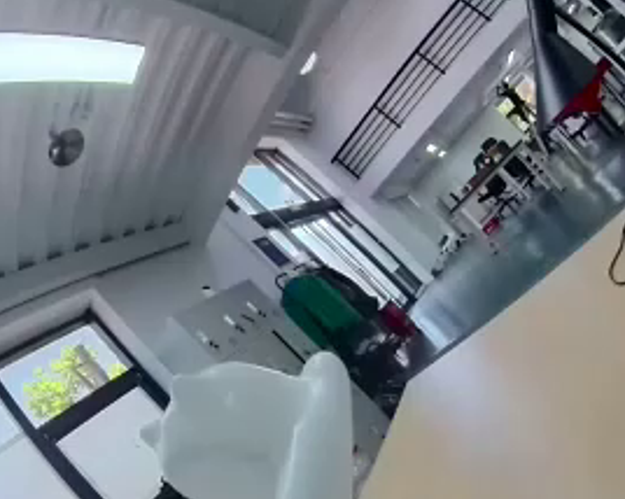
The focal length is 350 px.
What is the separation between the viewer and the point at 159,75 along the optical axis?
2078 millimetres

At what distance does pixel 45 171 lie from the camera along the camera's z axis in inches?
71.34

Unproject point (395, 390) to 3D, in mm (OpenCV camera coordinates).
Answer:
(720, 1164, 2794)

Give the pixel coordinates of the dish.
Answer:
[267,467]

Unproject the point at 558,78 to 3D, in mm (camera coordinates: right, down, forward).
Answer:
(356, -273, 477)

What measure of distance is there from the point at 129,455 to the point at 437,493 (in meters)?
2.153

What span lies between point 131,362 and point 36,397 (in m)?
0.724

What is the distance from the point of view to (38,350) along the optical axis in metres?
2.003

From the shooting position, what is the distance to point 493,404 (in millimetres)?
569

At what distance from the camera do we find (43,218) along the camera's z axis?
1980 mm

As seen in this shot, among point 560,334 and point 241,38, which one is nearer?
point 560,334

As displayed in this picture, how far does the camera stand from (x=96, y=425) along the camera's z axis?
187.0 cm

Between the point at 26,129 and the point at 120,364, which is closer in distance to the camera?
the point at 26,129

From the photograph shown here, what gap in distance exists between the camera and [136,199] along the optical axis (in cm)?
264.4

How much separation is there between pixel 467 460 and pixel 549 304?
1.342 ft

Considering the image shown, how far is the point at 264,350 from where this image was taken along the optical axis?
2.286m

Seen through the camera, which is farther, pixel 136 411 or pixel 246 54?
pixel 246 54

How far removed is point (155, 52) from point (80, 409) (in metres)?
2.234
